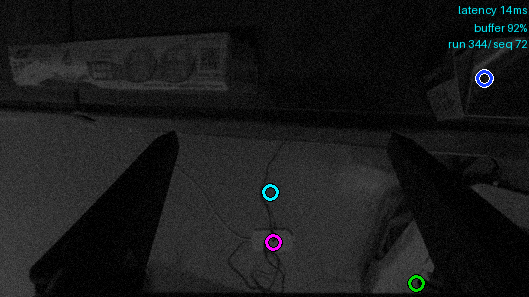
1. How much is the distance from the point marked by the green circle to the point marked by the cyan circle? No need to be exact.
600mm
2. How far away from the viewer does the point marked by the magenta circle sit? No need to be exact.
1197mm
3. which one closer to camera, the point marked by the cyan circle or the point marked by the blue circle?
the point marked by the blue circle
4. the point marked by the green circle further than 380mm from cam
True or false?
true
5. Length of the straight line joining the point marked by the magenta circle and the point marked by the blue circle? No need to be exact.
1152mm
